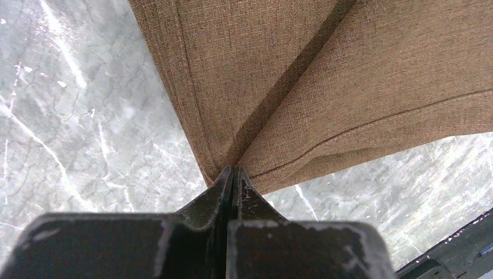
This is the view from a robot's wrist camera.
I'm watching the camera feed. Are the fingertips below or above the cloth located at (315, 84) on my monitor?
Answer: Below
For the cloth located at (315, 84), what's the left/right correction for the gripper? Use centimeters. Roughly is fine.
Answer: Right 4 cm
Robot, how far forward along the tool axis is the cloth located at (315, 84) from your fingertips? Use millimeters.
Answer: Around 32 mm
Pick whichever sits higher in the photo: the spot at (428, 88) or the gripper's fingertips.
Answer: The spot at (428, 88)
